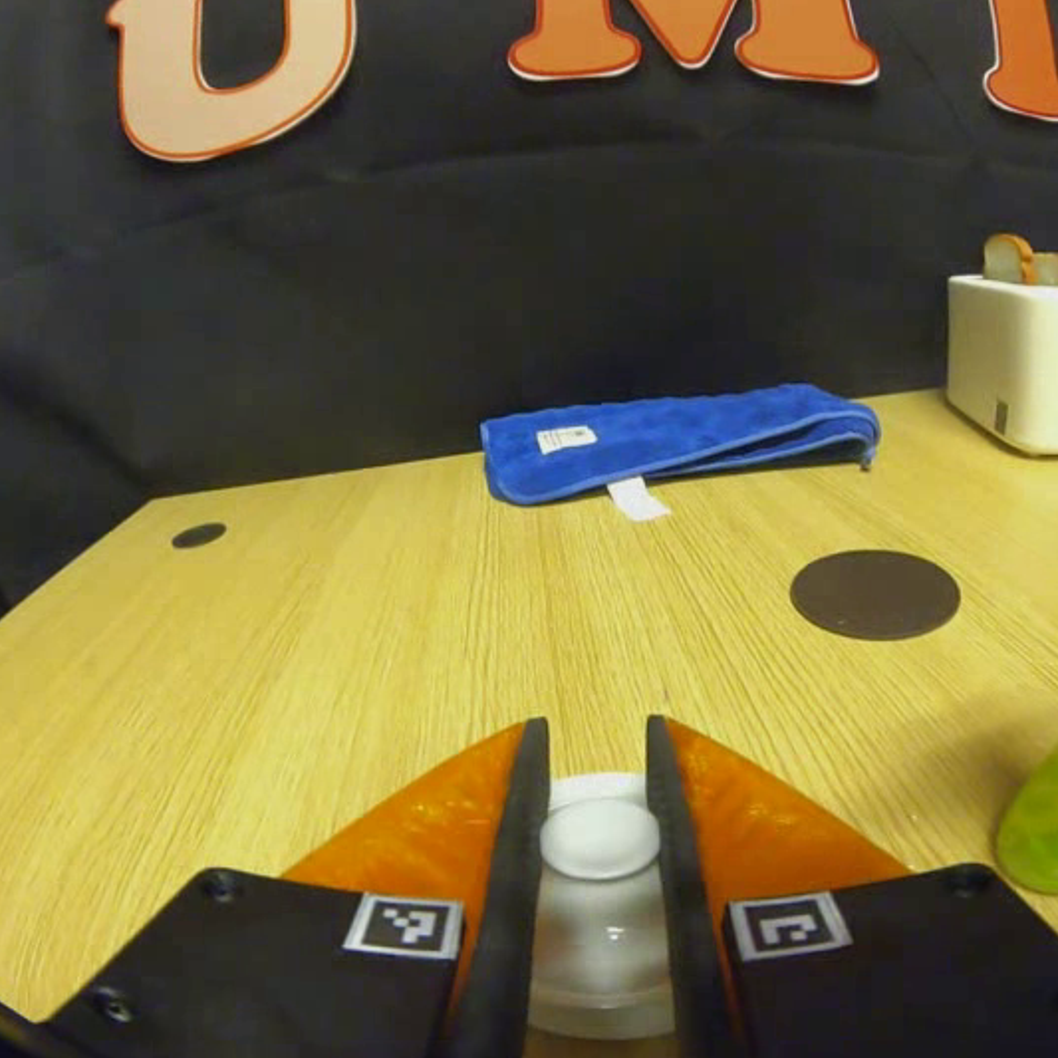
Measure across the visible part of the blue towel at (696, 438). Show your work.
Physical span ≈ 33.5 cm
Edge pixels: (486, 463), (876, 417)
Span in pixels = sqrt((876 - 486)^2 + (463 - 417)^2) = 393 px
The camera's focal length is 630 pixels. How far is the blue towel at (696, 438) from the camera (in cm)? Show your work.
Depth = focal length * physical span / span in pixels = 630 * 33.5 / 393 = 53.7 cm
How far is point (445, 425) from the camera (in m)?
0.615
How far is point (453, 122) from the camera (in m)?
0.482
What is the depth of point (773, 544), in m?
0.393
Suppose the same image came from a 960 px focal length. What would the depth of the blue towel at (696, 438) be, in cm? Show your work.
Depth = focal length * physical span / span in pixels = 960 * 33.5 / 393 = 81.8 cm
